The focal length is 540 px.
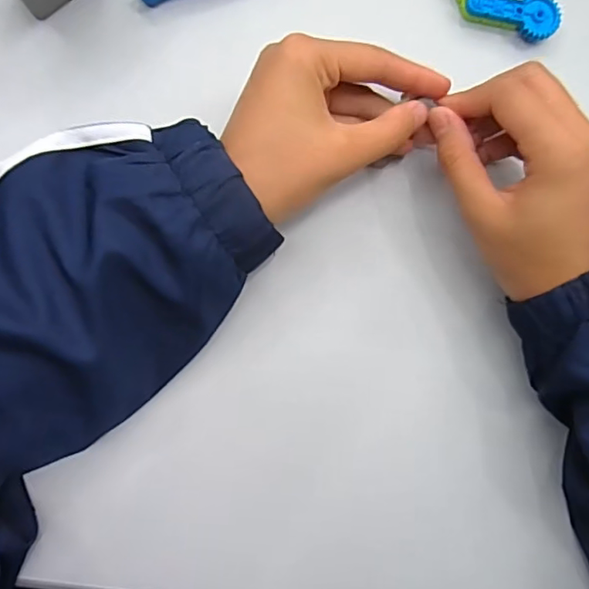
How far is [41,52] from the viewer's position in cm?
29.7

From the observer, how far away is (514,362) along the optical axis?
0.323 meters

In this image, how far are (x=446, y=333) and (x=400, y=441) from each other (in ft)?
0.226

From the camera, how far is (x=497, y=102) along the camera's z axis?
0.261 meters

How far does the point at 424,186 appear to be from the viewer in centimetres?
32.1

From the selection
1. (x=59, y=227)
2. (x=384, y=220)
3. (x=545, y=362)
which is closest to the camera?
(x=59, y=227)

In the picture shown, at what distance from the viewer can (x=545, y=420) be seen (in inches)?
12.77

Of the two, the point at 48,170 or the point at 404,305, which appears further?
the point at 404,305

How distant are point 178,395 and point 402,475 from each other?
13.6cm

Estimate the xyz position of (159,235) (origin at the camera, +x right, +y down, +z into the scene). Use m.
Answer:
(-0.062, -0.027, 0.247)

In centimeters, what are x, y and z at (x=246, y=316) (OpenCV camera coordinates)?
(-2.7, 1.2, 31.1)

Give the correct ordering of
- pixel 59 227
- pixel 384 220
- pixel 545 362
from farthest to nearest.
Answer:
pixel 384 220 > pixel 545 362 > pixel 59 227

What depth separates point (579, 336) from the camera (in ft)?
0.894

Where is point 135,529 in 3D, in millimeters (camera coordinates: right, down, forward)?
(-86, 127, 300)

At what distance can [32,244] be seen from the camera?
24.5 cm

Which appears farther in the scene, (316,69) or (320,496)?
(320,496)

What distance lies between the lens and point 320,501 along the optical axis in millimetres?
308

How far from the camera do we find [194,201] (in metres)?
0.248

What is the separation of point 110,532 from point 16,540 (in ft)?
0.155

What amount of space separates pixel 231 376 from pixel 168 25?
0.206m

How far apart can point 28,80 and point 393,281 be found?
9.19 inches

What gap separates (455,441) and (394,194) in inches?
5.88

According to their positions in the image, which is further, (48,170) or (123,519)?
(123,519)
